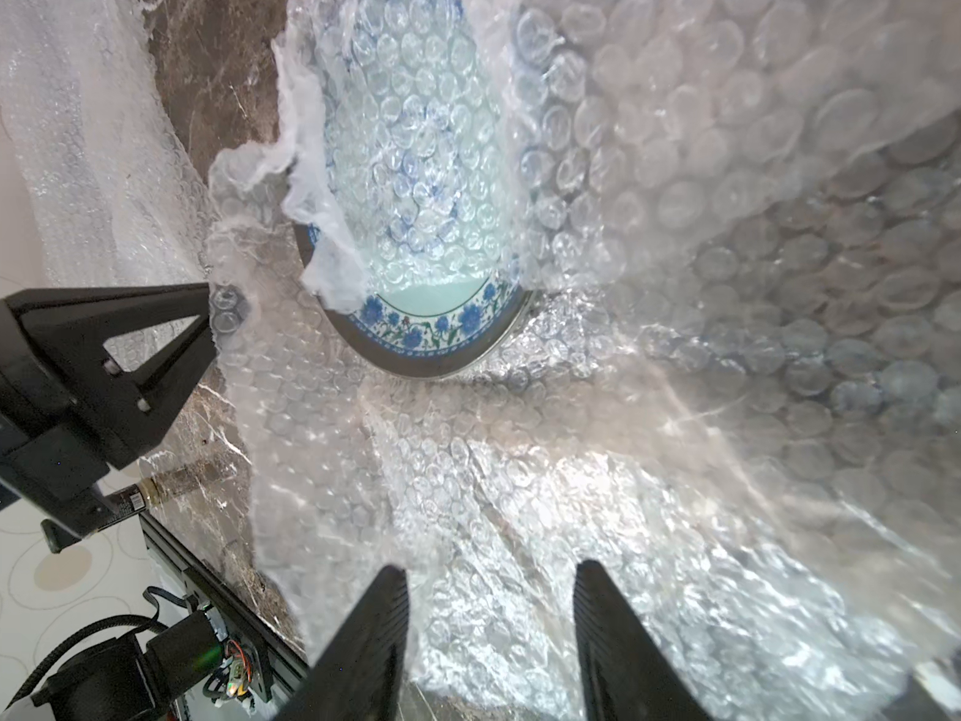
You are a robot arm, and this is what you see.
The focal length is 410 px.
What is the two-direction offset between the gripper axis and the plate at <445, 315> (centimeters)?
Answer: 2.0 centimeters left / 2.0 centimeters up
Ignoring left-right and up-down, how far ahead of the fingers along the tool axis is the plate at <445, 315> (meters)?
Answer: 0.105 meters
